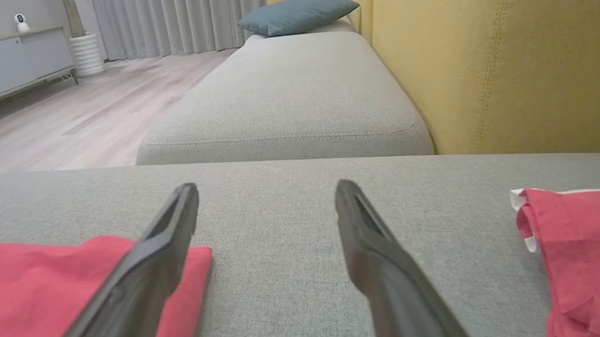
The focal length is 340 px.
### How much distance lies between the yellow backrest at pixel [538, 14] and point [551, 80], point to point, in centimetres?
8.8 centimetres

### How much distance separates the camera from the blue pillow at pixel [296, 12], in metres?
1.614 metres

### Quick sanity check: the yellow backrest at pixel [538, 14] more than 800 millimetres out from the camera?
nope

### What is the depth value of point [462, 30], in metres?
0.520 metres

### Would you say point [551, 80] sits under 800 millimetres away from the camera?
yep

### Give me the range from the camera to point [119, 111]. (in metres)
1.969 metres

